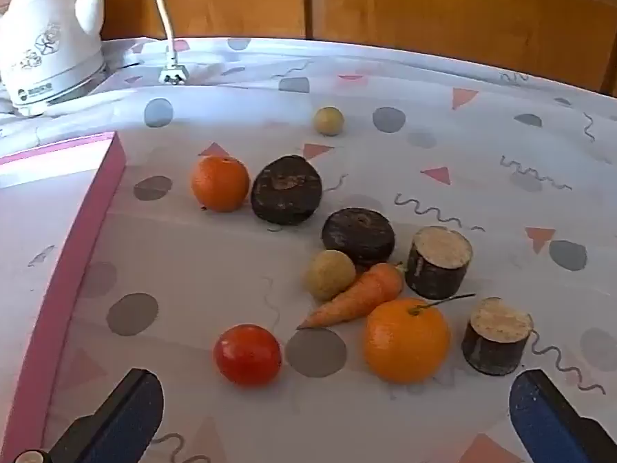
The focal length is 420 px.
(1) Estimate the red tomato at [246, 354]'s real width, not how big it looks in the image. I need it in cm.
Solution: Roughly 3.0 cm
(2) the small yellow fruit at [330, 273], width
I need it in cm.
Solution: Roughly 2.8 cm
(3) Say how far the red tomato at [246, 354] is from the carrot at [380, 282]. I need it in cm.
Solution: Roughly 8.1 cm
